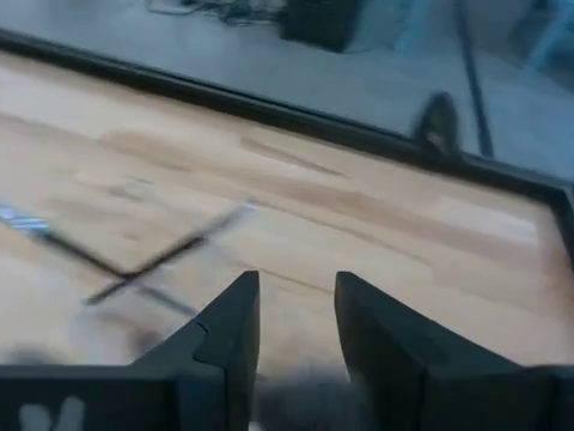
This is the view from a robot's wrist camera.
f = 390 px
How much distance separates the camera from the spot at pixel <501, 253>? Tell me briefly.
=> Roughly 32.9 cm from the viewpoint.
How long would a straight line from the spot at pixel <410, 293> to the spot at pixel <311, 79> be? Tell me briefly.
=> Around 220.7 cm, point to point.
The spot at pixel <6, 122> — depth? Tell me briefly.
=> Looks like 33.9 cm.
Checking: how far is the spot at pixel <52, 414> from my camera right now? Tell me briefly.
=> Roughly 3.6 cm from the viewpoint.
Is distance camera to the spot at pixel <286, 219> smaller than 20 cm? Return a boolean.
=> false
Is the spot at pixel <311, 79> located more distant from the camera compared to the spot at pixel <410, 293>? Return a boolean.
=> true
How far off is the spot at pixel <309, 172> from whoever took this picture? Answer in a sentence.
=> The spot at pixel <309, 172> sits about 36.0 cm away.
